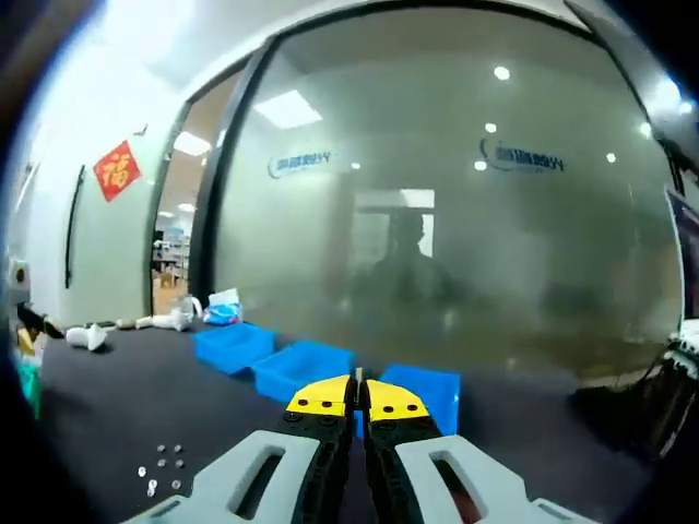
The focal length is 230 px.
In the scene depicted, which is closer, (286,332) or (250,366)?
(250,366)

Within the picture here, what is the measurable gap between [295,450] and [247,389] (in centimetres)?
35.4

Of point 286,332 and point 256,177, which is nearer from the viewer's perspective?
point 286,332

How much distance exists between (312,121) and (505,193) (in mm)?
613

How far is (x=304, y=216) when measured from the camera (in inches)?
24.78

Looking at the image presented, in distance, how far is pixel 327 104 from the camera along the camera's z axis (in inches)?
24.40

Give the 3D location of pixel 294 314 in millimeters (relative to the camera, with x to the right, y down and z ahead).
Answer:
(-188, 129, 638)

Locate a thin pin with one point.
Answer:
(358,376)

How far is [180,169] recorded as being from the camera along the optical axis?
3.784 ft

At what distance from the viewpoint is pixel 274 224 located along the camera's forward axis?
671 mm

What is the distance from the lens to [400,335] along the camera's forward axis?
52.7cm

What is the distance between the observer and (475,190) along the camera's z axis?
46.6cm

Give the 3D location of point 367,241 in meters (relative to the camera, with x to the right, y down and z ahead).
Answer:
(0.018, -0.069, 0.560)

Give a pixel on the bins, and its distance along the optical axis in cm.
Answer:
(311, 366), 38.7 cm

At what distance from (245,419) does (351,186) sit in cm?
56.0

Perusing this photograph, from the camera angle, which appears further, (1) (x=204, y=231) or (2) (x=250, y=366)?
(1) (x=204, y=231)

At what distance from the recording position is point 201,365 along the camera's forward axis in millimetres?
357

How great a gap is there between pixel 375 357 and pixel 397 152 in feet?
1.710

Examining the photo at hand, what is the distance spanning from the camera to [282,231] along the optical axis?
0.658m
